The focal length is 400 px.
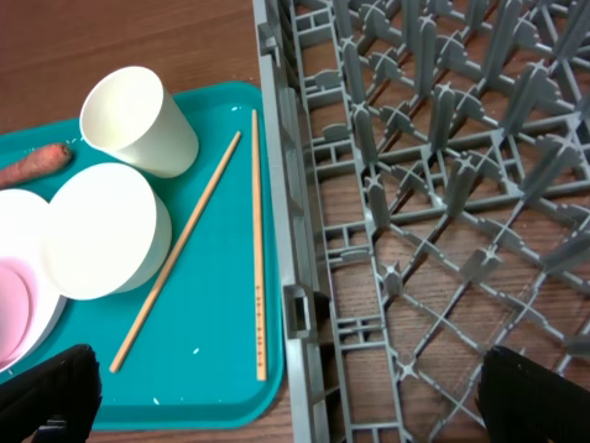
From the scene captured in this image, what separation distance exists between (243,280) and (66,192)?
0.178 m

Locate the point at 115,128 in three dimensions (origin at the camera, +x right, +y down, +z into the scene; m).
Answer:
(-0.160, -0.083, 0.354)

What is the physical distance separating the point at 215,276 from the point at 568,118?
0.977 ft

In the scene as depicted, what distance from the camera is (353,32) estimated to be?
37.6 centimetres

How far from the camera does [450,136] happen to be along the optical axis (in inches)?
12.76

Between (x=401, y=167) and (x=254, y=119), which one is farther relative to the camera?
(x=254, y=119)

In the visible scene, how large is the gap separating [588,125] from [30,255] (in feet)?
1.657

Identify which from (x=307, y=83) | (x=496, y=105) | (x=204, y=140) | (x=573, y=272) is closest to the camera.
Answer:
(x=573, y=272)

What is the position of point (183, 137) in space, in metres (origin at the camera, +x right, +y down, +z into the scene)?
(-0.100, -0.075, 0.358)

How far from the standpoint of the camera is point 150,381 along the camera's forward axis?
335mm

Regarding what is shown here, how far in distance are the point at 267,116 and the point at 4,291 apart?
29.0cm

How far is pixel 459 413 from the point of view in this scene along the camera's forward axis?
26.6 centimetres

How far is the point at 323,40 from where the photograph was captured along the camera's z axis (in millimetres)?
384

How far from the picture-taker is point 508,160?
0.969ft

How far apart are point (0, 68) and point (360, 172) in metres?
0.506

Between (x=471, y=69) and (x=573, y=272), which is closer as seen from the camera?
(x=573, y=272)

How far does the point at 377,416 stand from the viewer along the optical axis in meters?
0.281

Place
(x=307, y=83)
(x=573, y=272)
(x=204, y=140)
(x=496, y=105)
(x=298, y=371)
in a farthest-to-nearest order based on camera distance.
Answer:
1. (x=204, y=140)
2. (x=307, y=83)
3. (x=496, y=105)
4. (x=573, y=272)
5. (x=298, y=371)

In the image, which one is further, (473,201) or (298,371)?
(473,201)

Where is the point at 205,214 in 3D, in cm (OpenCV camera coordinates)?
(-8.2, -0.6, 36.7)

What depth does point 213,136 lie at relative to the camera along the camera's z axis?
1.281ft

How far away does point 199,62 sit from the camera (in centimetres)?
42.6

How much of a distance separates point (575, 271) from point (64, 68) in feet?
1.841
